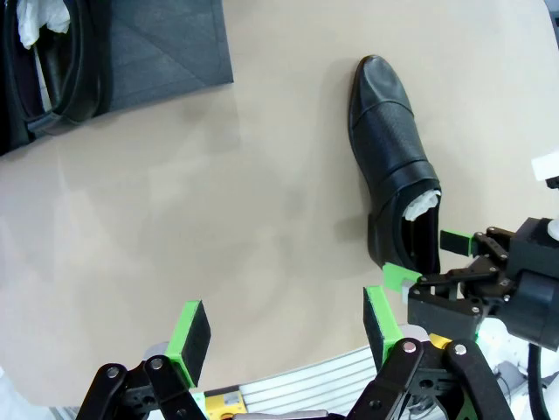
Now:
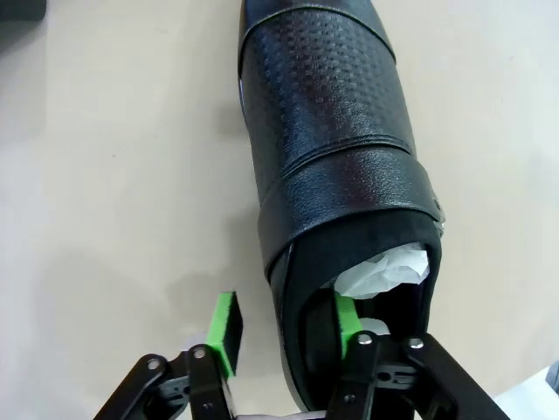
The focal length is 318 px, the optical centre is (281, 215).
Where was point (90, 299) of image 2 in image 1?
[268, 246]
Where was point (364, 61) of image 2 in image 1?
[407, 125]
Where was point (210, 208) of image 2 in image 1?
[336, 189]
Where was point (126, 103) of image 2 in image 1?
[294, 139]
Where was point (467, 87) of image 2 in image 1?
[442, 124]
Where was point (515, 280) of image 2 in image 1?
[474, 220]
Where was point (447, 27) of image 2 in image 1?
[433, 94]
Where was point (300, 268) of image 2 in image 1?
[402, 200]
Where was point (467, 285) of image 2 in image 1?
[448, 222]
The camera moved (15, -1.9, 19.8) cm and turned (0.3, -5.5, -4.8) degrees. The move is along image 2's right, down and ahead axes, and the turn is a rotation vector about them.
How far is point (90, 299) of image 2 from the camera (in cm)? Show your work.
Same point in image 1: (268, 246)
Lens distortion: too large to triangulate
Estimated depth ≈ 18.6 cm
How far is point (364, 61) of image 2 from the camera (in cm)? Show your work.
Same point in image 1: (407, 125)
Lens distortion: too large to triangulate
Estimated depth ≈ 12.1 cm
